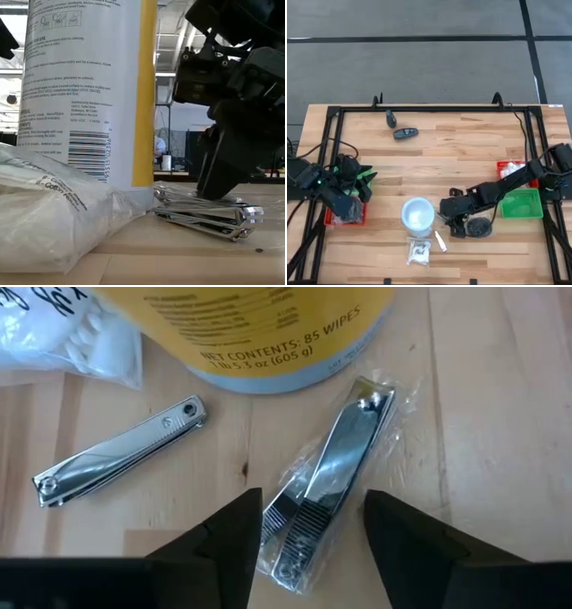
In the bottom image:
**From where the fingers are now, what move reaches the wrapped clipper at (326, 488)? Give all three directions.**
3 millimetres to the right, then 9 millimetres up, then 8 millimetres back

